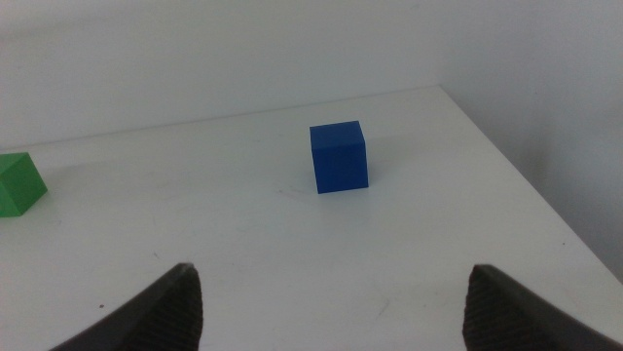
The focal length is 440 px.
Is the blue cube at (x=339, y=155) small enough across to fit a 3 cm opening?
No

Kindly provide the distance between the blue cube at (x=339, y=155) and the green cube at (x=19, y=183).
~34.1 cm

